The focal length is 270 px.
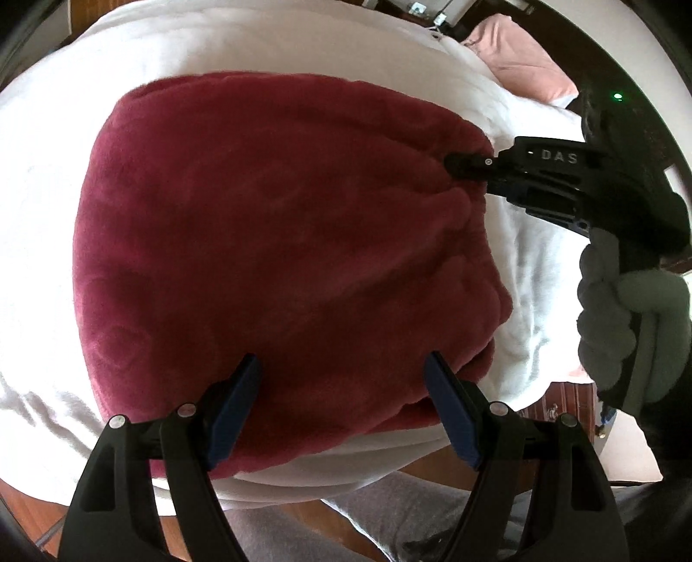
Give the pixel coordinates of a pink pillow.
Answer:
(523, 60)

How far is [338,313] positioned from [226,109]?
5.32 inches

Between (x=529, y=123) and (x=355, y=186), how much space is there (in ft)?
2.404

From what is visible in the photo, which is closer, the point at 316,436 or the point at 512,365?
the point at 316,436

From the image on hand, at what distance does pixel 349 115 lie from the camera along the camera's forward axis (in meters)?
0.145

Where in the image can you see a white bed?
(268, 47)

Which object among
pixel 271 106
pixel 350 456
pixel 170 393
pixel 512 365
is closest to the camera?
pixel 170 393

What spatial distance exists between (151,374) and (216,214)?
84 mm

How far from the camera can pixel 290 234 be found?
5.10 inches

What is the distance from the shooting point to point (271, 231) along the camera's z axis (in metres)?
0.127

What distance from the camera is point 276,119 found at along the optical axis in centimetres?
13.2

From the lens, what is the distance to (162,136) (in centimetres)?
10.8

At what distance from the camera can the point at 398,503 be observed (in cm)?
29.0

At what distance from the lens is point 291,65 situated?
24.8 cm

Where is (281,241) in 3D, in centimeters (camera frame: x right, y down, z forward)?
(-3.1, -2.2, 12.8)

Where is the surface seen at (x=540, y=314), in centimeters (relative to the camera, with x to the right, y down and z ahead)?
(29.6, 4.5, 32.0)

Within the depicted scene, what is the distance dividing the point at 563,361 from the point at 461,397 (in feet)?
1.468

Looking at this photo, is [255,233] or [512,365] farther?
[512,365]

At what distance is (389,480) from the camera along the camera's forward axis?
0.355 m
